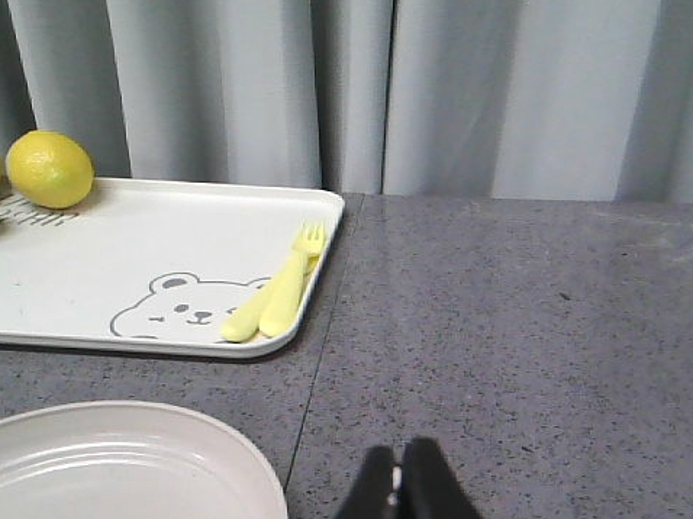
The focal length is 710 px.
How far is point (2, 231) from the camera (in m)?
0.603
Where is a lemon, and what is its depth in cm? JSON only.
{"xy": [48, 165], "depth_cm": 60.3}
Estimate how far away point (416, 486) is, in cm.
9.6
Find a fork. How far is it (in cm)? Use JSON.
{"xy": [280, 310], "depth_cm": 48.1}
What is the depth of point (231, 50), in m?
0.650
